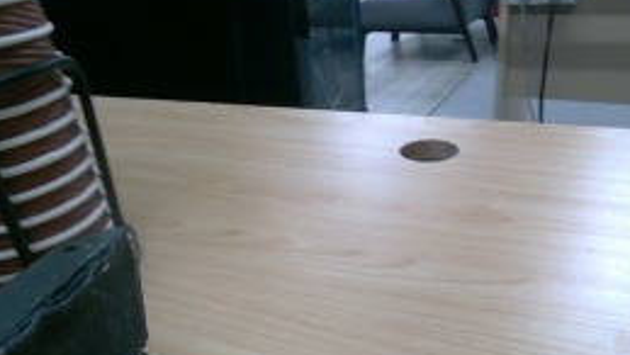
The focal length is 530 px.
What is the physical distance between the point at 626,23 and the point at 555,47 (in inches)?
7.24

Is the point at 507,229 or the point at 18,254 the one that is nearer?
the point at 18,254

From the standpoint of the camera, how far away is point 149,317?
0.925 feet

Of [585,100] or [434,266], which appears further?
[585,100]

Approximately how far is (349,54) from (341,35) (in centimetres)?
10.4

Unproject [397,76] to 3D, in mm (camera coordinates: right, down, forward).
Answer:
(497, -595, 3167)

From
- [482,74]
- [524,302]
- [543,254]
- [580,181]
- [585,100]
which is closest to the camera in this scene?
[524,302]

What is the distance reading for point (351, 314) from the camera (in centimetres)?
26.5

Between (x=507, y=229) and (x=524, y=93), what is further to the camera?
(x=524, y=93)

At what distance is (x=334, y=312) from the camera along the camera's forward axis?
267 mm

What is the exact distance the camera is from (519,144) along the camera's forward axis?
44.2 centimetres

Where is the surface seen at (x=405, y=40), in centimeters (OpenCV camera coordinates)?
(70.1, -105.2, 411.6)

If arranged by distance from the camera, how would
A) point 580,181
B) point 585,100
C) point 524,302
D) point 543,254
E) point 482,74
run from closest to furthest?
point 524,302
point 543,254
point 580,181
point 585,100
point 482,74

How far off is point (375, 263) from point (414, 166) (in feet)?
0.452

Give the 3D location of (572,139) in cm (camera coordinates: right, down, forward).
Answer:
(22.1, -3.2, 44.1)

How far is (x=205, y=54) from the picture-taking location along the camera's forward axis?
1621 mm

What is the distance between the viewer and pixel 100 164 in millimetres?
315

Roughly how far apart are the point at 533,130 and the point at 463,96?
2.320 meters

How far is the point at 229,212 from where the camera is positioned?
1.247 ft

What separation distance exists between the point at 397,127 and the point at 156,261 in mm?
267

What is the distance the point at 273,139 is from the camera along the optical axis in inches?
20.02

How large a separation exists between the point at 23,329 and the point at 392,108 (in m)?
2.626

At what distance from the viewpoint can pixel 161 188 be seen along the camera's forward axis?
429mm
